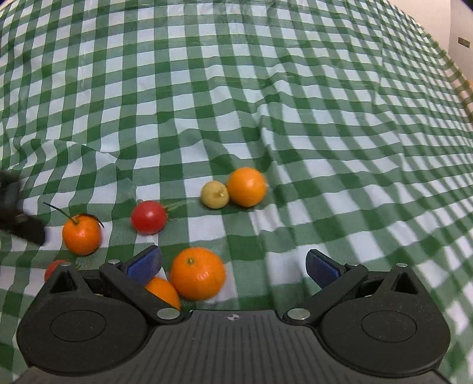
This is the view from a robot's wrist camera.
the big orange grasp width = 3.8 cm.
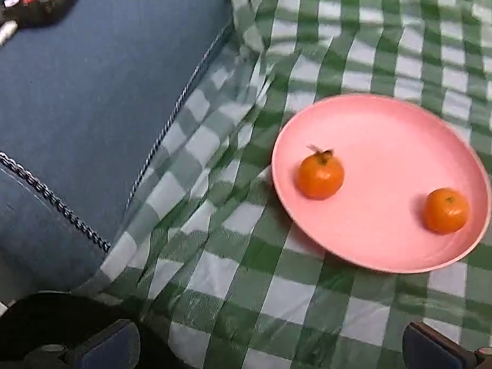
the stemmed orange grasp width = 3.9 cm.
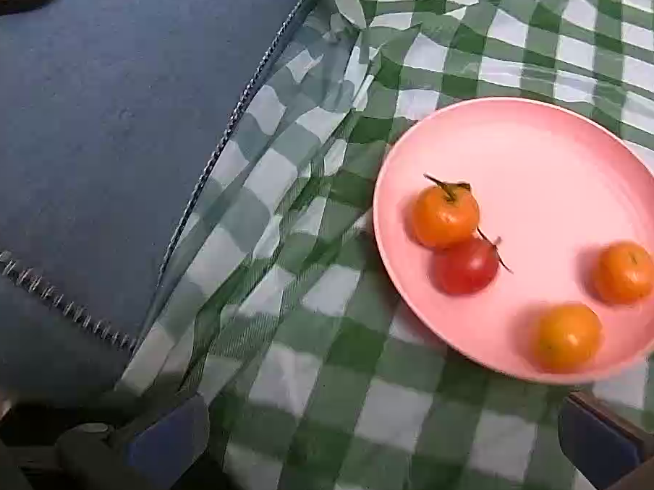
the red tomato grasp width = 4.0 cm.
